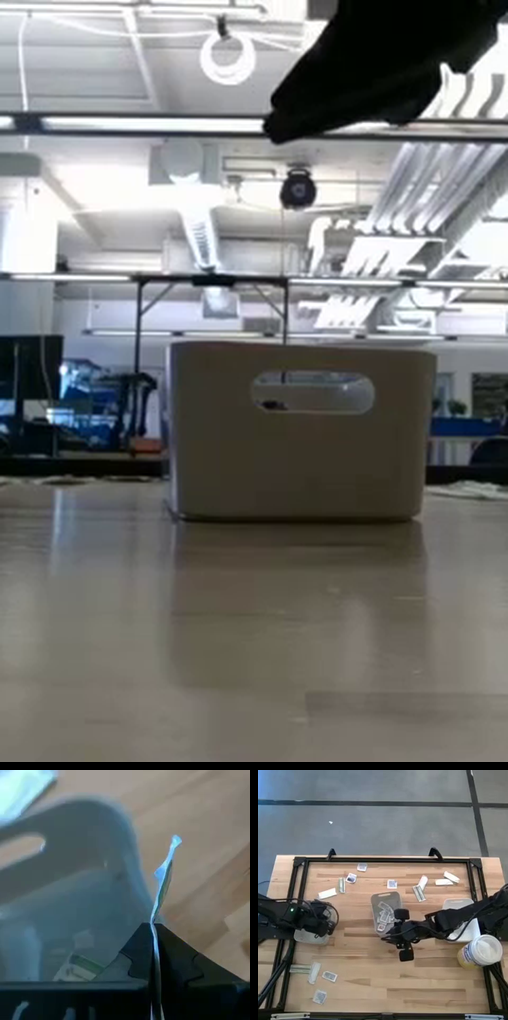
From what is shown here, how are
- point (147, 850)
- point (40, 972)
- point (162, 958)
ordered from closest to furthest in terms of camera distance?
point (162, 958)
point (40, 972)
point (147, 850)

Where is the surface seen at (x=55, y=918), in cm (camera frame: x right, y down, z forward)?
(-5.1, 1.7, 16.6)

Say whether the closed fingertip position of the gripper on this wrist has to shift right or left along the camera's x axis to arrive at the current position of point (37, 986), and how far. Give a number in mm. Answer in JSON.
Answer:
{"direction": "left", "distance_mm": 28}

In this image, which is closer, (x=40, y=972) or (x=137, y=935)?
(x=137, y=935)

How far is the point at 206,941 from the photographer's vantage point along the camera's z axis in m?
0.172

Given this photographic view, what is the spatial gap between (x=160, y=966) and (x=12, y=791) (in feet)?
0.588

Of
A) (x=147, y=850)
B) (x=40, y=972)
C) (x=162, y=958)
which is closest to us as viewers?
(x=162, y=958)

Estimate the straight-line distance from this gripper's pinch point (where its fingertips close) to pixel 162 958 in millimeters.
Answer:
27

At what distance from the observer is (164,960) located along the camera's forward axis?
0.079m

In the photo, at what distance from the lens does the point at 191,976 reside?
0.195ft

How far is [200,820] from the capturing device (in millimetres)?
190

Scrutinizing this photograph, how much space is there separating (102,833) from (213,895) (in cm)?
10.2

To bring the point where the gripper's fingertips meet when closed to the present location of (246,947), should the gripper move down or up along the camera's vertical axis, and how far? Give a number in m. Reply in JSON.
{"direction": "down", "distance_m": 0.022}

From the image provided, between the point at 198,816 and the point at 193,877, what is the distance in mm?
55

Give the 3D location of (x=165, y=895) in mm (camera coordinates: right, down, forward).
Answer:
(32, 1, 176)

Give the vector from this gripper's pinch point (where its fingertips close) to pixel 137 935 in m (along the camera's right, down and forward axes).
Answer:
(-0.009, -0.004, -0.019)

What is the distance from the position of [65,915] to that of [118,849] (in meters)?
0.064

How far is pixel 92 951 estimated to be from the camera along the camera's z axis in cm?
16.4

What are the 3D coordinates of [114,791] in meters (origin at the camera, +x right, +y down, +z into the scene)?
(-0.009, -0.087, 0.190)

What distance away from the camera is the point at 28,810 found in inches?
7.15

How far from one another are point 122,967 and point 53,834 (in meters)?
0.141

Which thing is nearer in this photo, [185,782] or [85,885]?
[85,885]

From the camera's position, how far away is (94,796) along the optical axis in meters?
0.188

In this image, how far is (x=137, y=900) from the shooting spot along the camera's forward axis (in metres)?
0.171

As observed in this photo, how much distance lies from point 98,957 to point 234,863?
13.4 centimetres

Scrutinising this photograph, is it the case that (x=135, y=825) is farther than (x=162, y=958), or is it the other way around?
(x=135, y=825)

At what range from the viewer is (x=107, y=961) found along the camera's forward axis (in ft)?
0.535
